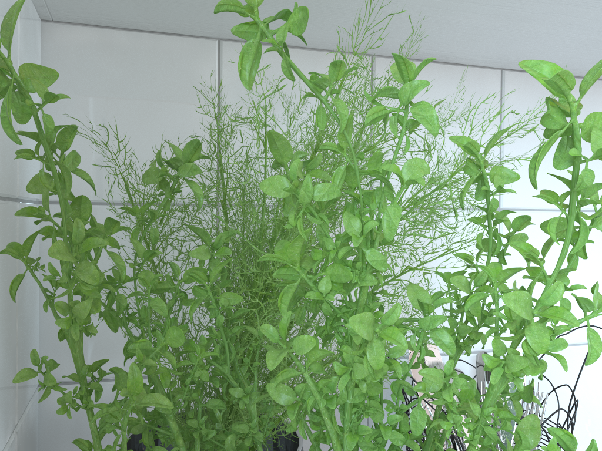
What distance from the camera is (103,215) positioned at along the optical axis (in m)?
0.55

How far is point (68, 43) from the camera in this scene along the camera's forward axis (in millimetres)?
534

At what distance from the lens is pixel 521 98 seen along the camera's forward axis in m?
0.69

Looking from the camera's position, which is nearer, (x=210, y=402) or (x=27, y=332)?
(x=210, y=402)

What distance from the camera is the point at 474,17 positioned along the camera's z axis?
20.2 inches

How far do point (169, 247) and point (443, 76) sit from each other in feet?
1.31

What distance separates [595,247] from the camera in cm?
73

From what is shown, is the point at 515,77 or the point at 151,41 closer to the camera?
the point at 151,41

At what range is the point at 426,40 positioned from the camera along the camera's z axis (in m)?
0.58

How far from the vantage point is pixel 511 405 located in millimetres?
597

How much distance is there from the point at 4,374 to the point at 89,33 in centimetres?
35

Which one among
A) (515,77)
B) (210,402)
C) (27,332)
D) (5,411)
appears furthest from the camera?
(515,77)

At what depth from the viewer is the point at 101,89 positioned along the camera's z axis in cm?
54

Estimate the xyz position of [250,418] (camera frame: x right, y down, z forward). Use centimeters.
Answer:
(-1, 8, 21)

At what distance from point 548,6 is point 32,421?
621mm

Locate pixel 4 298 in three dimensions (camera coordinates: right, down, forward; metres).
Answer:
(-0.21, 0.06, 0.38)

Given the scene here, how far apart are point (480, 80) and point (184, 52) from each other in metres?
0.38

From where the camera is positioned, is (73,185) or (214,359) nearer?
(214,359)

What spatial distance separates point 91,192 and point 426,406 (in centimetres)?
44

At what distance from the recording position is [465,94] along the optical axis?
26.3 inches

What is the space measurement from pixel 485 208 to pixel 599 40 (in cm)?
50

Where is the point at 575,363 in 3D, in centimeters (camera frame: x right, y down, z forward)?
(40, 20, 72)

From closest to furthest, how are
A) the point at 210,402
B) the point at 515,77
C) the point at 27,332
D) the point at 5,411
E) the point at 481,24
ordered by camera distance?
the point at 210,402 → the point at 5,411 → the point at 27,332 → the point at 481,24 → the point at 515,77
